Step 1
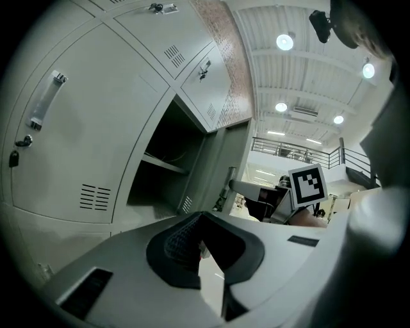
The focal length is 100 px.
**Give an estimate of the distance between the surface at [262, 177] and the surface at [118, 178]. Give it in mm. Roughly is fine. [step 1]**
6193 millimeters

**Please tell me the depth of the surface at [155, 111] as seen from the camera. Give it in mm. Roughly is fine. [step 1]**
220 millimeters

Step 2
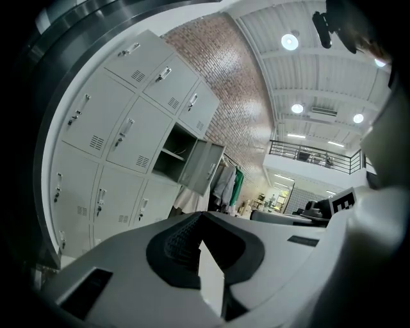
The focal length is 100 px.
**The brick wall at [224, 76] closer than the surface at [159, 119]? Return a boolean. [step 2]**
False

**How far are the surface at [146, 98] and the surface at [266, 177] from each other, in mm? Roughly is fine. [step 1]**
6184 millimeters

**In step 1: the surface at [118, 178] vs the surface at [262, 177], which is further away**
The surface at [262, 177]

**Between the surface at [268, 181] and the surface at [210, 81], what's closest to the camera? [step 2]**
The surface at [210, 81]

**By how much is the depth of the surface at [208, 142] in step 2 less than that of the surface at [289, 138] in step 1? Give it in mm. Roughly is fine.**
3771 millimeters

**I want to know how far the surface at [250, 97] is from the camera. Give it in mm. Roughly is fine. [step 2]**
2204 millimeters

